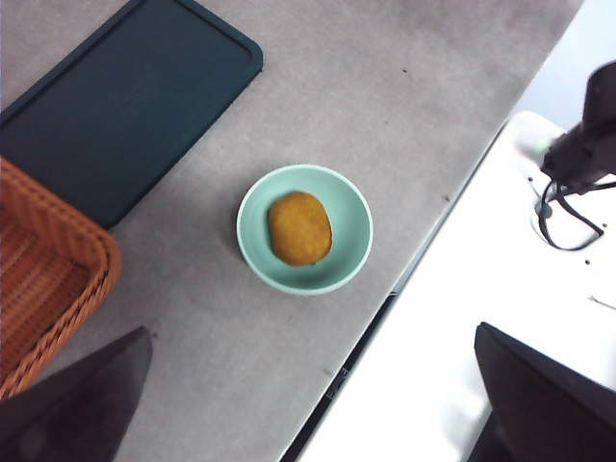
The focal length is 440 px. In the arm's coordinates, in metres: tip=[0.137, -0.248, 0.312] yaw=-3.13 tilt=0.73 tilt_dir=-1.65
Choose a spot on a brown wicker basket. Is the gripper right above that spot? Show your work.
Brown wicker basket: at (61, 259)
Going straight down, the gripper lands at: (292, 382)
Error right in the image ≈ -0.211 m
Error up in the image ≈ 0.105 m
Image right, in the arm's axes = (cos(yaw), sin(yaw)) = (cos(-3.13), sin(-3.13)) = (-1.000, -0.012)
Image up, in the arm's axes = (-sin(yaw), cos(yaw)) = (0.012, -1.000)
Move = error right * image right + error up * image up = -0.211 * (-1.000, -0.012) + 0.105 * (0.012, -1.000) = (0.212, -0.102) m
Target = tip + move = (0.137, -0.248) + (0.212, -0.102) = (0.349, -0.350) m
Length of the move = sqrt(0.212^2 + (-0.102)^2) = 0.235 m
Lined up (within 0.02 m)? 0.235 >= 0.02, so no
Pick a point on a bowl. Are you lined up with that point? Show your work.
Bowl: at (343, 201)
Going straight down, the gripper lands at: (292, 382)
Error right in the image ≈ 0.045 m
Error up in the image ≈ 0.160 m
Image right, in the arm's axes = (cos(yaw), sin(yaw)) = (cos(-3.13), sin(-3.13)) = (-1.000, -0.012)
Image up, in the arm's axes = (-sin(yaw), cos(yaw)) = (0.012, -1.000)
Move = error right * image right + error up * image up = 0.045 * (-1.000, -0.012) + 0.160 * (0.012, -1.000) = (-0.043, -0.161) m
Target = tip + move = (0.137, -0.248) + (-0.043, -0.161) = (0.094, -0.409) m
Length of the move = sqrt((-0.043)^2 + (-0.161)^2) = 0.167 m
Lined up (within 0.02 m)? 0.167 >= 0.02, so no
